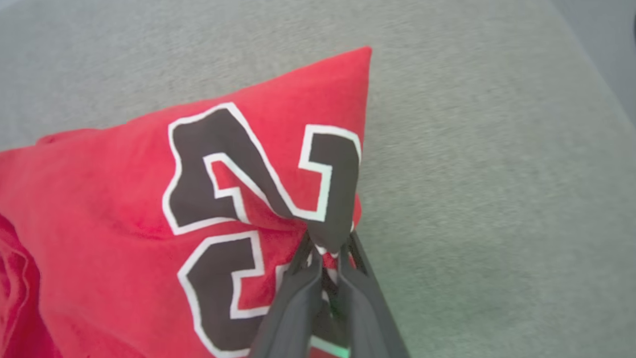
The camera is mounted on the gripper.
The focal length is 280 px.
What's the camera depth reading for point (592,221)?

Approximately 139 millimeters.

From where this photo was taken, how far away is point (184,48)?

Estimated at 210 millimeters.

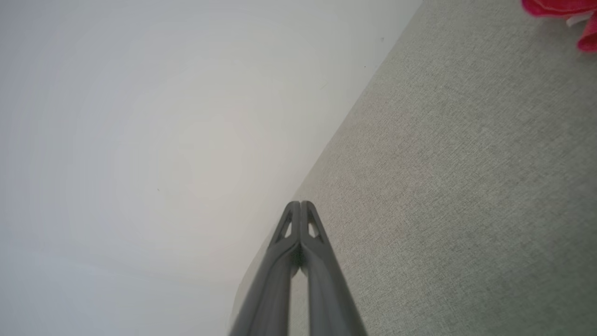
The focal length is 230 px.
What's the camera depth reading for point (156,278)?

Approximately 790 millimeters.

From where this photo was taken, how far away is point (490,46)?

Estimated at 179 millimeters.

